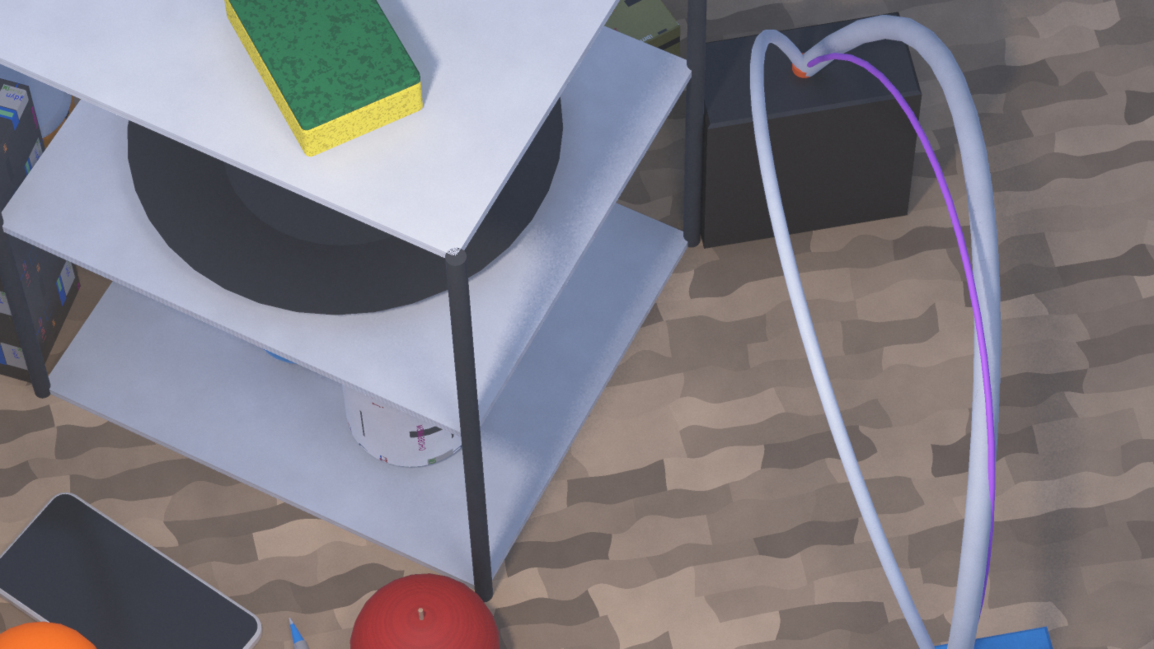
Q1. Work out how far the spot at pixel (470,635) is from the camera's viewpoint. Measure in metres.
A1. 1.98 m

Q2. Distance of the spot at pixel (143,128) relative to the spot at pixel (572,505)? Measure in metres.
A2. 0.34 m

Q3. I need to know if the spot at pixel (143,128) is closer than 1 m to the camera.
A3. no

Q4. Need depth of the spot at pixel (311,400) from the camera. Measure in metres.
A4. 2.13 m

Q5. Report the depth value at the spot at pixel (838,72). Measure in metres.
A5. 2.08 m

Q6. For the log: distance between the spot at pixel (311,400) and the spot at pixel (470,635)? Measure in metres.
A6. 0.22 m

